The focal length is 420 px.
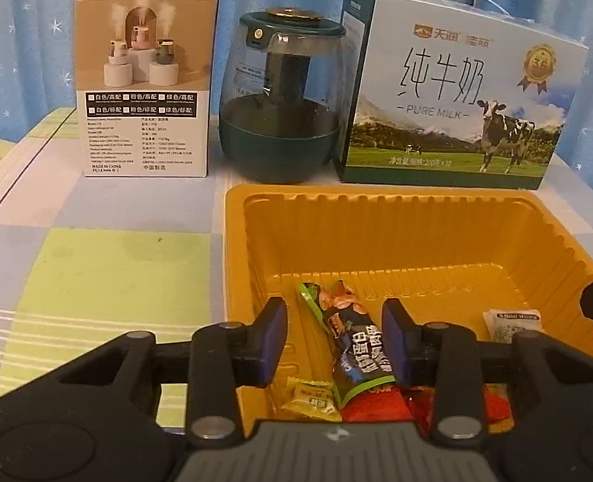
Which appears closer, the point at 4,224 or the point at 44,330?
the point at 44,330

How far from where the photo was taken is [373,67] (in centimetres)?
36.8

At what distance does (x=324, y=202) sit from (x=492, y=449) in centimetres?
25.4

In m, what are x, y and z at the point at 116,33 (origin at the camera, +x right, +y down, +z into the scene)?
(-0.164, -0.178, 0.315)

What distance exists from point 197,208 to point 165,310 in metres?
0.12

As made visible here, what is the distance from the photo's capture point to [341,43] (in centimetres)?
36.4

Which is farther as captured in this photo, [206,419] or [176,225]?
[176,225]

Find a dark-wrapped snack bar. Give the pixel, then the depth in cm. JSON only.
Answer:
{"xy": [359, 350], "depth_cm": 24.1}

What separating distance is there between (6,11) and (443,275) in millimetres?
1035

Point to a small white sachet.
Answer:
(512, 324)

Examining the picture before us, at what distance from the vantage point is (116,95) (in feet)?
1.15

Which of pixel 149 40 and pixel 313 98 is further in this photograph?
pixel 313 98

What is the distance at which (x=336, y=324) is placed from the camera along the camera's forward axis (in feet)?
0.86

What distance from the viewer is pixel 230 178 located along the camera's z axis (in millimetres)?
422

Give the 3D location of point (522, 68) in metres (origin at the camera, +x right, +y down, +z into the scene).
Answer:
(0.241, -0.183, 0.377)

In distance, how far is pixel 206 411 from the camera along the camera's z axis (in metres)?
0.07

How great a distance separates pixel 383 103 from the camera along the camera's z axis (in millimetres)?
392

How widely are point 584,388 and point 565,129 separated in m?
0.73

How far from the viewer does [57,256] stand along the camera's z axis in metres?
0.31

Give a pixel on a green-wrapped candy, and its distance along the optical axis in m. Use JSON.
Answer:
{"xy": [312, 296], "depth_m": 0.289}

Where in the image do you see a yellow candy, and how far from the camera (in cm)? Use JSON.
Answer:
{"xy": [312, 398], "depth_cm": 22.4}
